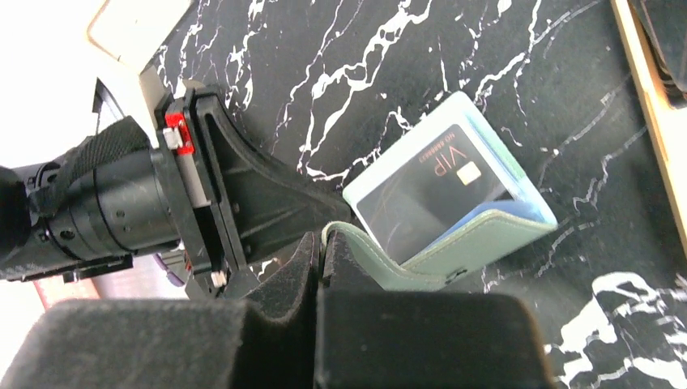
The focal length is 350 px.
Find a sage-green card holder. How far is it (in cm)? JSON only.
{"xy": [445, 198], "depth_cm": 19.7}
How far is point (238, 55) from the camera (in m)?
0.32
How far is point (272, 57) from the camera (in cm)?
29.2
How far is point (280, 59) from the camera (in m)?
0.29
